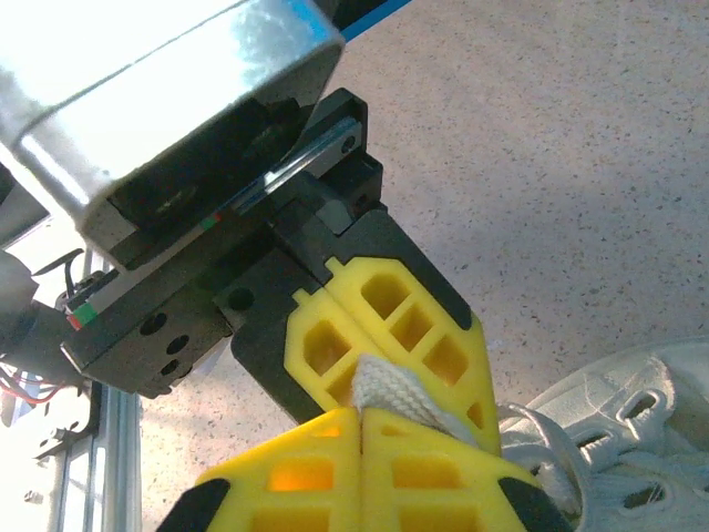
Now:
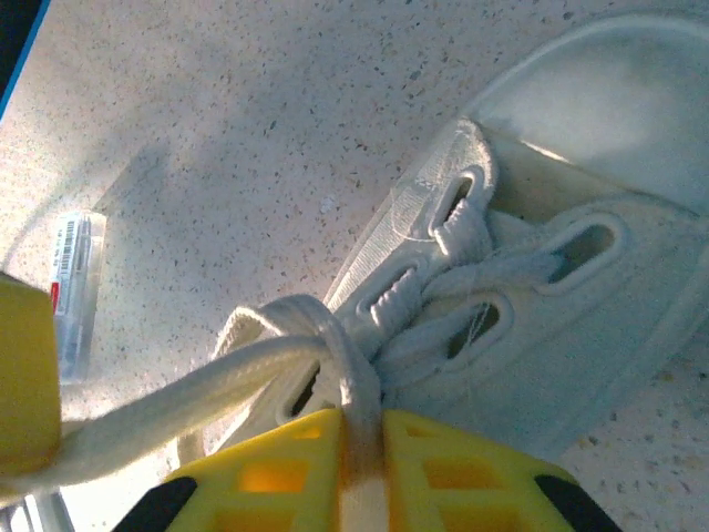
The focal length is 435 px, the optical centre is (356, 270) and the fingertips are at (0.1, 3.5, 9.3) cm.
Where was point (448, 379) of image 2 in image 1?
[623, 520]
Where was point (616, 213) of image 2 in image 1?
out of view
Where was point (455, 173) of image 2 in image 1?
[642, 388]
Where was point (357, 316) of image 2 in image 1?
[566, 446]
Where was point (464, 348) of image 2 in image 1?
[636, 504]
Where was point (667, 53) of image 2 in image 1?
out of view
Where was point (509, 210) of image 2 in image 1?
[678, 429]
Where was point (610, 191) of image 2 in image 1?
out of view
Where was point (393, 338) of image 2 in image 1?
[595, 474]
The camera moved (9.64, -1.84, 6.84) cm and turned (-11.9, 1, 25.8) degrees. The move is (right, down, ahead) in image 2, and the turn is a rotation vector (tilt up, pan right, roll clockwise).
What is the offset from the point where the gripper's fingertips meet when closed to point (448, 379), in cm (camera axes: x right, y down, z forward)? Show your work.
In image 1: (623, 520)
Lens distortion: small
Corrected for the turn = (623, 520) rotated by (11.9, -1, -25.8) degrees = (654, 288)
Disparity in x = 654 - 448 = 206 px
Pixels from centre = 654 - 356 = 298 px
Depth = (focal length · move right - pixels from centre · move ahead) / disparity = (435 · 9.64 - 298 · 6.84) / 206 = (4193.4 - 2038.32) / 206 = 2155.08 / 206 = 10.5 cm
Right of the camera = (x - centre x) · depth / focal length = (448 - 356) · 10.5 / 435 = 2.2 cm
Down from the camera = (y - centre y) · depth / focal length = (379 - 270) · 10.5 / 435 = 2.6 cm
From the fingertips = (right, down, depth) - fingertips = (2.2, 2.6, 10.5) - (0.1, 3.5, 9.3) = (2.1, -0.9, 1.2) cm
If I closed now, would that point be between the fingertips? maybe
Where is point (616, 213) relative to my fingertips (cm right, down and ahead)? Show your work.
In image 1: out of view, so can't triangulate
Estimated depth ≈ 9.8 cm
Right of the camera = (x - centre x) · depth / focal length = (616 - 356) · 9.8 / 435 = 5.9 cm
Down from the camera = (y - centre y) · depth / focal length = (213 - 270) · 9.8 / 435 = -1.3 cm
From the fingertips = (right, down, depth) - fingertips = (5.9, -1.3, 9.8) - (0.1, 3.5, 9.3) = (5.8, -4.8, 0.5) cm
If I closed now, would that point be between the fingertips? no
